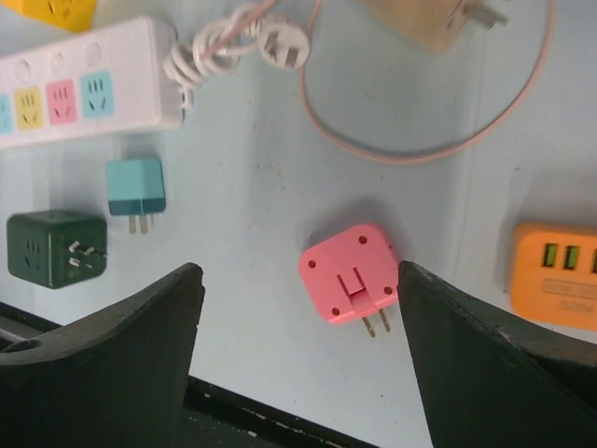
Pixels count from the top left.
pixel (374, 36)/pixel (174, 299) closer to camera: pixel (174, 299)
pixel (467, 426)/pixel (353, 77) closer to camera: pixel (467, 426)
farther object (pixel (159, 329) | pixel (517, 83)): pixel (517, 83)
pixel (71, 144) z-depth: 15 inches
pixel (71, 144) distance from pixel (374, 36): 11 inches
